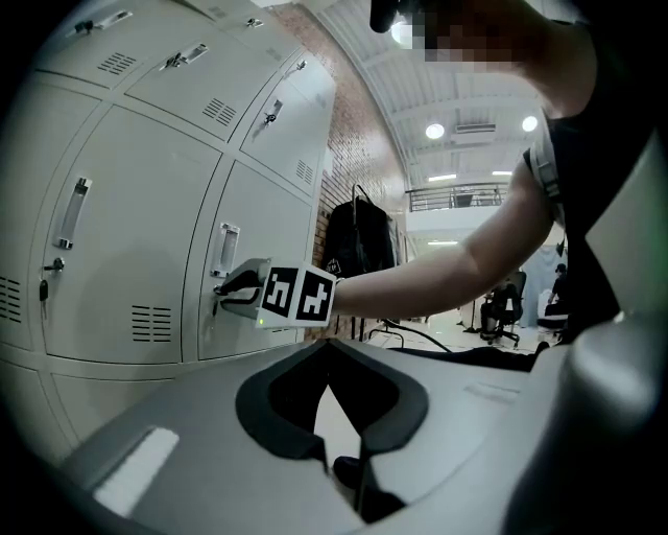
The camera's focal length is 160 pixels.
What is the distance between the camera and the surface at (467, 282)?

20 cm.

Roughly how far is the surface at (413, 309) from the surface at (438, 293) in the actual scene?

5 cm.

Depth estimate for the surface at (413, 309), please.

22 cm.

